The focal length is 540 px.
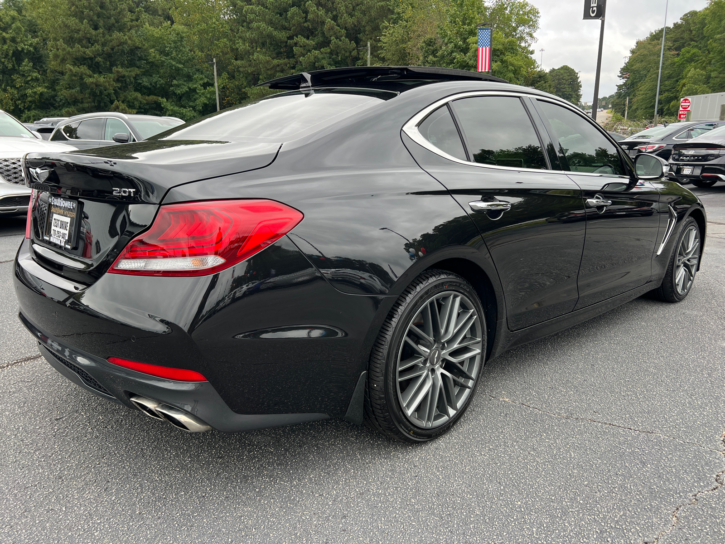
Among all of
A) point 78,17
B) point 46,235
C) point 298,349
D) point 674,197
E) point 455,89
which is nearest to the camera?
point 298,349

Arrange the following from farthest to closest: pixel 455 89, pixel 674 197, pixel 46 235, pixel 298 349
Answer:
pixel 674 197 > pixel 455 89 > pixel 46 235 > pixel 298 349

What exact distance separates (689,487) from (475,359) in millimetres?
960

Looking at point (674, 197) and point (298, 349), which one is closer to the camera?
point (298, 349)

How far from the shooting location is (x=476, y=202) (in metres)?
2.37

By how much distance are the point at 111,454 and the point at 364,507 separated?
1.09m

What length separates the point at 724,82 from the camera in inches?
2325

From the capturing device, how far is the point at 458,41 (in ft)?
101

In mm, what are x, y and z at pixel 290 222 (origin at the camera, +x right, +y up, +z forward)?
(-241, 165, 1786)

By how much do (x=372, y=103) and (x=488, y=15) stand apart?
39908mm

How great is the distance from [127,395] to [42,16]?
6981 centimetres

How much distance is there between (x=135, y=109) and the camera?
50375mm

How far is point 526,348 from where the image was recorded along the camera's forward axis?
11.4 ft

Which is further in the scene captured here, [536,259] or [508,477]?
[536,259]

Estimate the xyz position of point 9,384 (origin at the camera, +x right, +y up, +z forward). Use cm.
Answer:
(-185, -59, 281)

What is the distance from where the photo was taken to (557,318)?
9.86 feet

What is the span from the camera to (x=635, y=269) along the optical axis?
3.58 meters

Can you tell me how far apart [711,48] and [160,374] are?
259 ft

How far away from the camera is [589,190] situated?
9.99 ft

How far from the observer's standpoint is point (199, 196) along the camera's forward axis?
67.1 inches

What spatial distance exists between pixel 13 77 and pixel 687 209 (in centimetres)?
6006

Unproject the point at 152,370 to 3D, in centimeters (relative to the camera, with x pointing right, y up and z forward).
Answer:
(-68, -32, 175)

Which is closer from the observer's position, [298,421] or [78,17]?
[298,421]
